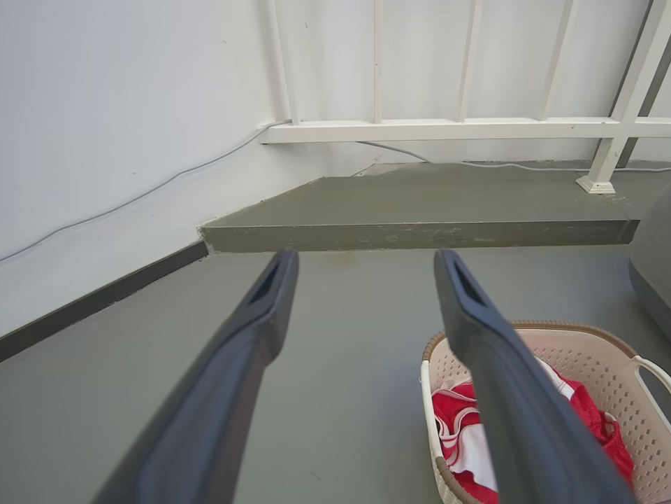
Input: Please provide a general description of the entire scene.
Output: The photo shows a grey floor beside a white wall, with a raised grey ledge and a white railing in the background. A light-colored perforated basket holding red and white fabric stands at the lower right. Two dark gripper fingers extend into the view from the bottom of the photo.
Input: What's the depth of the spot at (198,139) in this frame?
Output: 698 mm
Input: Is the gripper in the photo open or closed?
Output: The gripper is open.
Input: I want to know how far the basket located at (607,363) is from the camera.
Output: 437 mm
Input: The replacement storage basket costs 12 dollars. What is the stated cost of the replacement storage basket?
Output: 12 dollars
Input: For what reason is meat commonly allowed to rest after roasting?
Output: Resting allows the meat to retain more of its juices when it is carved.
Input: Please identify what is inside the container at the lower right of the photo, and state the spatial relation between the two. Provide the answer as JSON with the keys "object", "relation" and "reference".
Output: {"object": "red and white fabric", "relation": "in", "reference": "light-colored perforated basket"}
